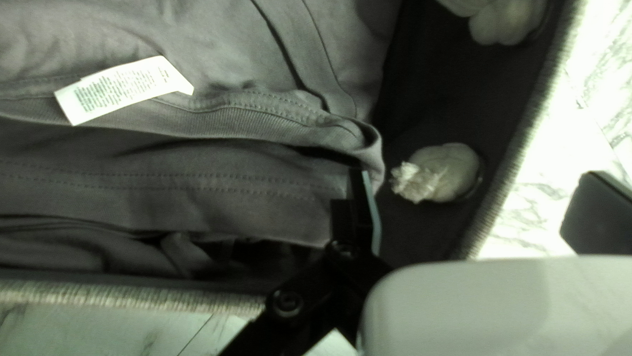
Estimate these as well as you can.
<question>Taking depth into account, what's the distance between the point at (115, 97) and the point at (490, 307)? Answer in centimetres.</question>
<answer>approx. 15.6 cm</answer>
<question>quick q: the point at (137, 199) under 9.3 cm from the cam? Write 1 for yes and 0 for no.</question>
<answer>0</answer>
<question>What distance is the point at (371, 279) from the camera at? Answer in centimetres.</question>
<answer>approx. 9.2 cm</answer>
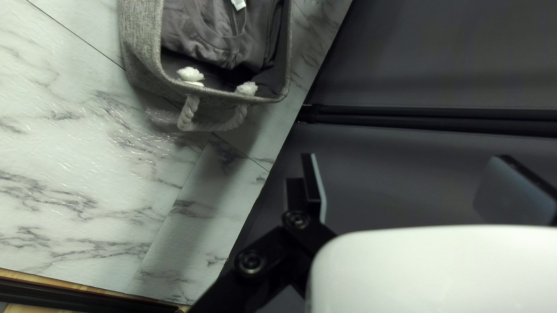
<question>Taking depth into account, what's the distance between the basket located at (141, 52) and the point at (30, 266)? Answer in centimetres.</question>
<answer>approx. 29.0 cm</answer>
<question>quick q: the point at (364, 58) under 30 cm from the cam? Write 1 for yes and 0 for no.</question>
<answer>0</answer>
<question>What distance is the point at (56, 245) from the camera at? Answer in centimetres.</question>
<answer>approx. 38.3 cm</answer>
